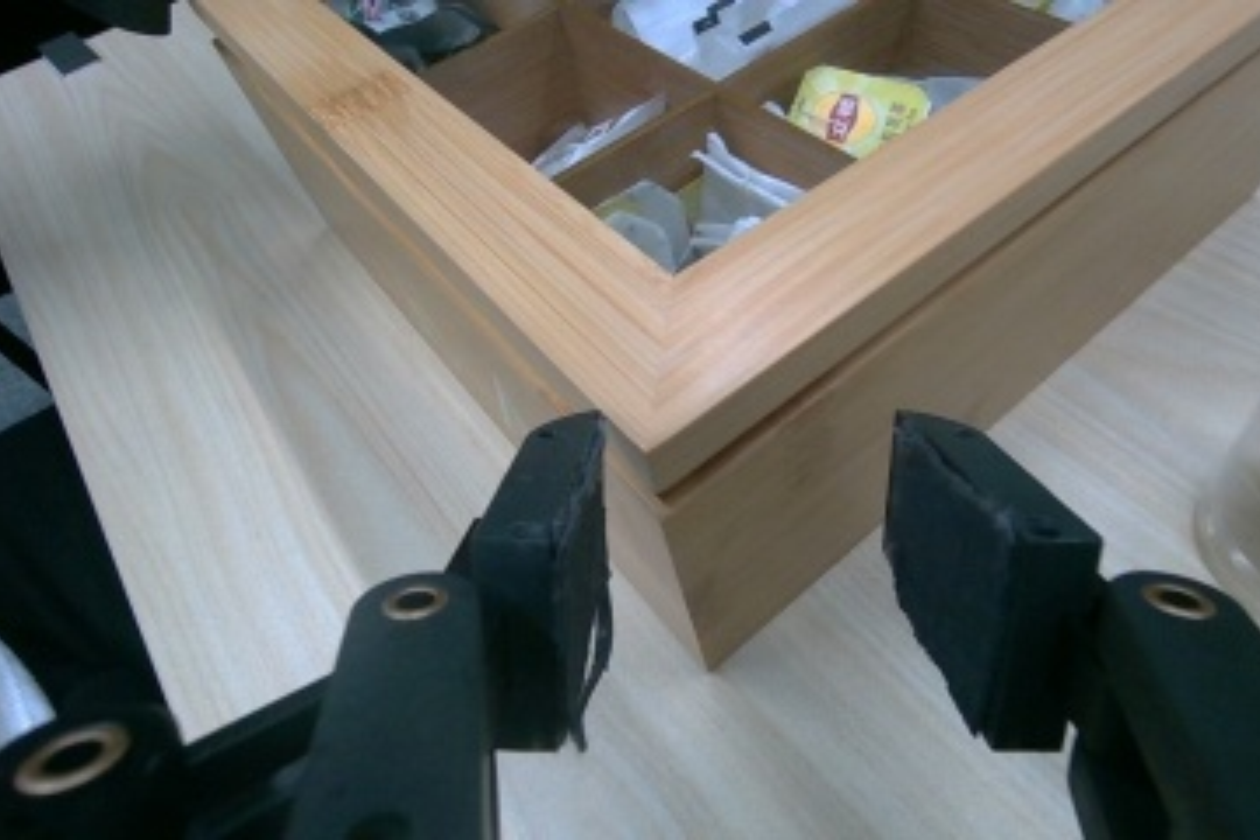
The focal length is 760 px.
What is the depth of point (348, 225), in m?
0.240
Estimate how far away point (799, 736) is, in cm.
16.4
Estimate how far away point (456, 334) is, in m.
0.185
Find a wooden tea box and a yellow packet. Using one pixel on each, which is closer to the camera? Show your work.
Wooden tea box: at (915, 288), depth ≈ 12.2 cm
Yellow packet: at (855, 110), depth ≈ 18.6 cm
Compare the depths: 12.2 < 18.6
Answer: wooden tea box
